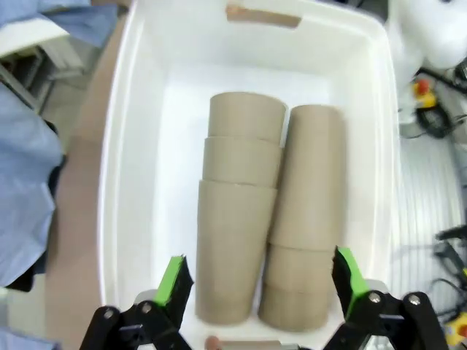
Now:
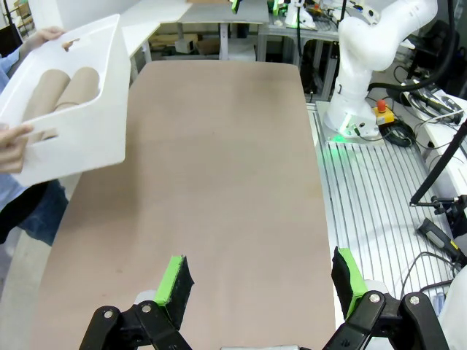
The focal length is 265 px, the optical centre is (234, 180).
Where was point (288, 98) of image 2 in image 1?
hidden
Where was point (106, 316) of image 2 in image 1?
on the gripper
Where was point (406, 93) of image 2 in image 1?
[449, 70]
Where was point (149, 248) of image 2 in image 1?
hidden
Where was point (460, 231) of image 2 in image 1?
out of view
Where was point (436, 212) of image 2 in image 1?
[459, 245]
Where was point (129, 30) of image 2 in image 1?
out of view
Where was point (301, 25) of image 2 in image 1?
out of view
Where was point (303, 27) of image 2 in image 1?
out of view
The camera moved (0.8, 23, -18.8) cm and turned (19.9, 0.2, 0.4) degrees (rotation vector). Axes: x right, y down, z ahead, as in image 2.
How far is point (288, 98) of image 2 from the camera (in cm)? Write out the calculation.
Match in image 1: hidden, so can't triangulate
Estimated depth ≈ 80.6 cm
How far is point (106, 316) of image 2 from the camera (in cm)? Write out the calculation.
Match in image 1: it moves with the camera, so can't triangulate
Estimated depth ≈ 8.4 cm
